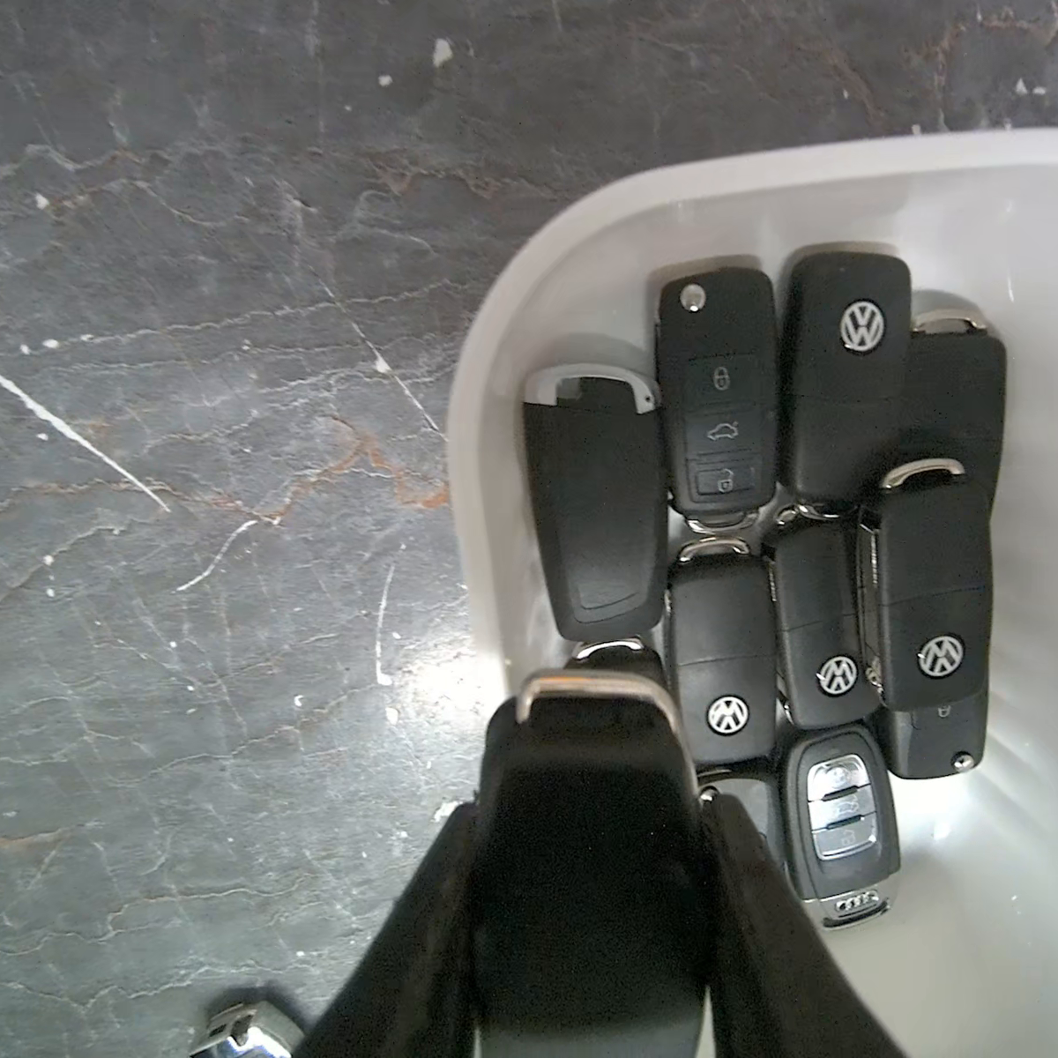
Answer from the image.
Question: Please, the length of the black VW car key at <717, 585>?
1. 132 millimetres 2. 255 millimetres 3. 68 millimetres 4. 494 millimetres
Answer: 3

